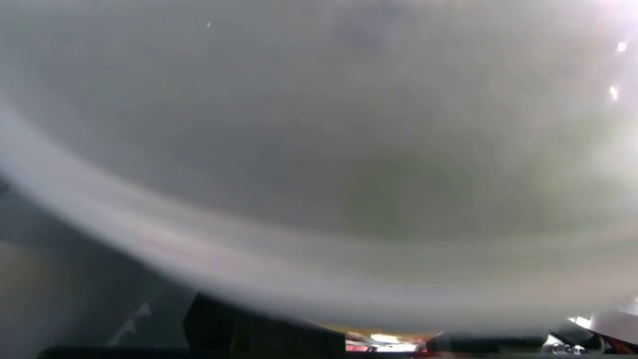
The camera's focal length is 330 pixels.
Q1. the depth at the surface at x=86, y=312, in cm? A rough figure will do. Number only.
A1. 23

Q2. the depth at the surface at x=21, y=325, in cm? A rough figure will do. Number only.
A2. 22

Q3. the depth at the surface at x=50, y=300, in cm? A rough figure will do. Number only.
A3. 23

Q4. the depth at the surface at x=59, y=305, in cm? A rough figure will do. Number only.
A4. 23

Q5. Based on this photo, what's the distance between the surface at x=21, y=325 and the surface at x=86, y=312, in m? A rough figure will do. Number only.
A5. 0.04

